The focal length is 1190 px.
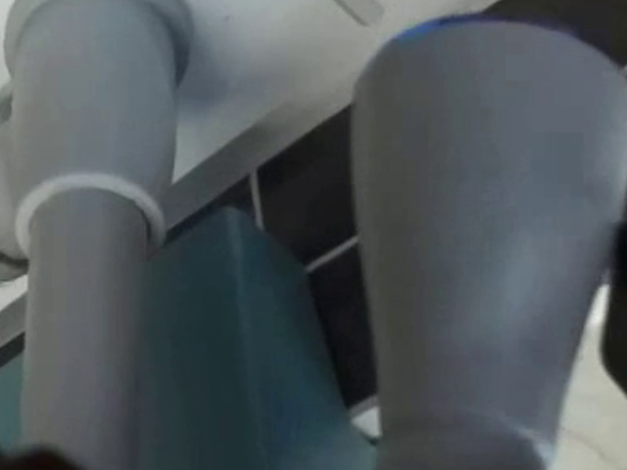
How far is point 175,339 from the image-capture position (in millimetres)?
289

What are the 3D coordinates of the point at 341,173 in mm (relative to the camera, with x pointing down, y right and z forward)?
(-17, 7, 324)

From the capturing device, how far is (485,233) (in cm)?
17.8

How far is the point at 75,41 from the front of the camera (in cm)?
28.1

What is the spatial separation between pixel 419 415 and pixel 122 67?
14.0cm

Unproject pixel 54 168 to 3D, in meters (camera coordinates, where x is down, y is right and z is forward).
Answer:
(-0.015, -0.059, 0.264)

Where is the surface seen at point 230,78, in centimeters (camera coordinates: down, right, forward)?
(-4.3, -2.3, 32.3)

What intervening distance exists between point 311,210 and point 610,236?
14.8cm

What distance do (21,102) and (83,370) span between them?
0.256ft

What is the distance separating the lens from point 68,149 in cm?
26.6

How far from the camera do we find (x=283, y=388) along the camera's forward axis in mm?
268

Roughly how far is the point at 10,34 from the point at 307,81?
82mm

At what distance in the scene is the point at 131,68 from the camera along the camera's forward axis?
28.1 centimetres

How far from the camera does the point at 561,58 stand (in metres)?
0.190

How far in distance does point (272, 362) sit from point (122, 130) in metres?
0.063

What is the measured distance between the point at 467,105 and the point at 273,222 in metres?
0.153

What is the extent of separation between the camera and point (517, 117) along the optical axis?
185mm

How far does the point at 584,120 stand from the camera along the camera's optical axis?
0.614 feet
